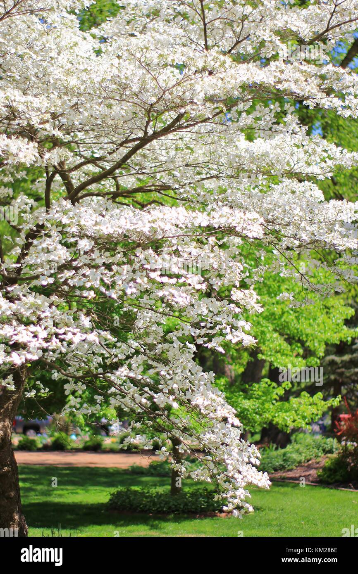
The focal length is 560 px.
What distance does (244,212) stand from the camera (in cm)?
547

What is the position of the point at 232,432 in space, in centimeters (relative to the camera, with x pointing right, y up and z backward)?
(52, -140, -541)

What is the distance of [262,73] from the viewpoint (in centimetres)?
527

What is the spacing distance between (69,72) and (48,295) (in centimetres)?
306

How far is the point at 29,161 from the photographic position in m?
4.72

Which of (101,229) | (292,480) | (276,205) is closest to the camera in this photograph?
(101,229)

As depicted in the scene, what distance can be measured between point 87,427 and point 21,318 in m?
5.94

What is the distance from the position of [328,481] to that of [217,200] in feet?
34.6

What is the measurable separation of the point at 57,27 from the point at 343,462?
470 inches

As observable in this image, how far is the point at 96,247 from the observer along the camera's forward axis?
501 centimetres

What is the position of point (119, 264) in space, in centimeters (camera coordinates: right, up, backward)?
(-53, 21, -505)

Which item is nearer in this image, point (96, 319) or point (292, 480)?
point (96, 319)

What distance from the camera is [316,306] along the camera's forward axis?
11.6m

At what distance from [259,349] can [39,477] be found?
855cm

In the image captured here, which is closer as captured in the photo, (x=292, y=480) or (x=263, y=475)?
(x=263, y=475)

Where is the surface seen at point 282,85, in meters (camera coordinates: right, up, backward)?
(1.02, 1.98, -5.53)

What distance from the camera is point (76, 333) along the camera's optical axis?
4.79 meters

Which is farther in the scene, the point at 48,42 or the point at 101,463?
the point at 101,463

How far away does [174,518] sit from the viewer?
34.8 ft

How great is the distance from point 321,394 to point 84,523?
5559mm

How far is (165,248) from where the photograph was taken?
468 centimetres

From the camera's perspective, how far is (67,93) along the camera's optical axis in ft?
19.0

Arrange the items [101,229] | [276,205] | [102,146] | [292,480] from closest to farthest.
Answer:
[101,229], [276,205], [102,146], [292,480]
